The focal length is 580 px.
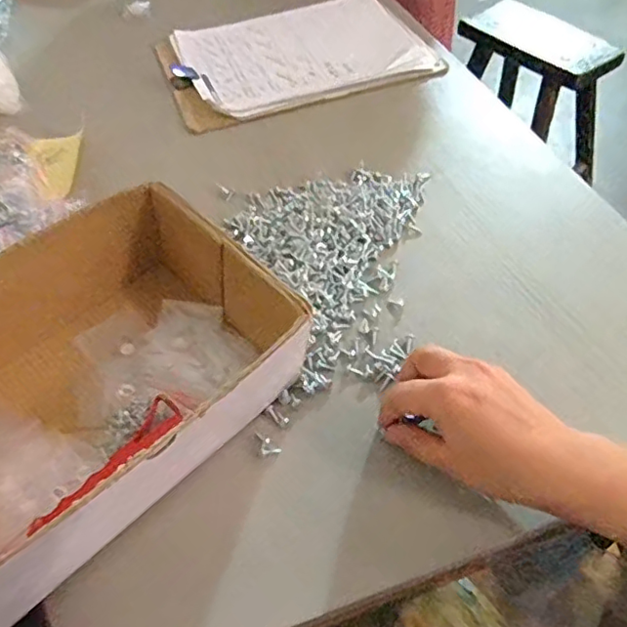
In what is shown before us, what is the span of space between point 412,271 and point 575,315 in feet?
0.44

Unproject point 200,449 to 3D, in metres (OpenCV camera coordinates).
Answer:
(-0.079, 0.096, 0.403)

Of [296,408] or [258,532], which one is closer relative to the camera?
[258,532]

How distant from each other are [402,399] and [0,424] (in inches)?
10.72

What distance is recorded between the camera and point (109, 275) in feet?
1.45

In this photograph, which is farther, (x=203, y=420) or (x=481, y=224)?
(x=481, y=224)

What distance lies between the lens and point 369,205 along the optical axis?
0.55 meters

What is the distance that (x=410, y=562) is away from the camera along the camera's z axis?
58.1cm

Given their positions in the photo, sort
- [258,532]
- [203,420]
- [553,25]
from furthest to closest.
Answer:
1. [553,25]
2. [203,420]
3. [258,532]

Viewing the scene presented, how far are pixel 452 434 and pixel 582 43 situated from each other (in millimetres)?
1471

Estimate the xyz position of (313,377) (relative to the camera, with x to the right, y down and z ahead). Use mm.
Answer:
(0, 49, 436)

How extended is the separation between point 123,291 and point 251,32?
1.647 ft

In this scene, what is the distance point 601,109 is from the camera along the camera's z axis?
7.601 feet

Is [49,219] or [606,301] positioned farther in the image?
[49,219]

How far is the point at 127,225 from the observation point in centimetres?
43.3

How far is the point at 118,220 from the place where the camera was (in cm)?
43.1

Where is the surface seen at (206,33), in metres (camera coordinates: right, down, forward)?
(-0.145, -0.378, 0.788)

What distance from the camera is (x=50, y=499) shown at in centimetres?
35.8

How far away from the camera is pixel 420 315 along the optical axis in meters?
0.47

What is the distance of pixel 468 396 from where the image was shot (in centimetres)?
33.4

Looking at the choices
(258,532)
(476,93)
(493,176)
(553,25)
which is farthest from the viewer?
(553,25)

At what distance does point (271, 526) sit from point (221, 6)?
85.9 centimetres

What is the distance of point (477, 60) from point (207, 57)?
1.06m
